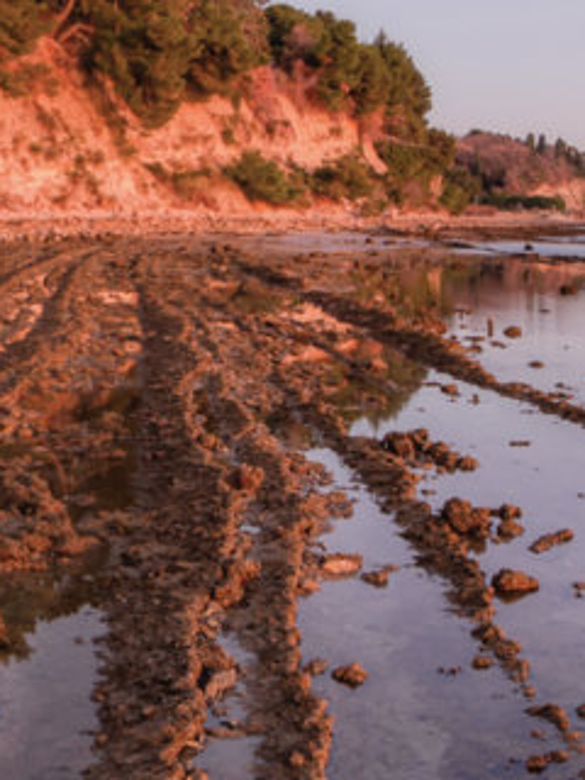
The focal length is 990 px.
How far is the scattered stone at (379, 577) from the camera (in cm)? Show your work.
Edges: (362, 579), (398, 568)
Physical span ≈ 18.9 cm
Span in pixels = √((398 - 362)² + (579 - 568)²) = 38 px
Distance from the camera = focal length · physical span / span in pixels = 990 · 18.9 / 38 = 492.4 cm
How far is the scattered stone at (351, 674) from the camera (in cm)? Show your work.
Edges: (331, 674), (368, 674)
Physical span ≈ 14.6 cm
Span in pixels = 368 - 331 = 37 px
Distance from the camera = focal length · physical span / span in pixels = 990 · 14.6 / 37 = 390.6 cm
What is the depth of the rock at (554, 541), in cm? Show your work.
Edges: (529, 548), (573, 531)
Physical span ≈ 26.7 cm
Span in pixels = √((573 - 529)² + (548 - 531)²) = 47 px
Distance from the camera = focal length · physical span / span in pixels = 990 · 26.7 / 47 = 562.4 cm
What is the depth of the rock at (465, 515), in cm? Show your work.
Edges: (441, 510), (490, 528)
Physical span ≈ 30.3 cm
Span in pixels = √((490 - 441)² + (528 - 510)²) = 52 px
Distance from the camera = focal length · physical span / span in pixels = 990 · 30.3 / 52 = 576.9 cm
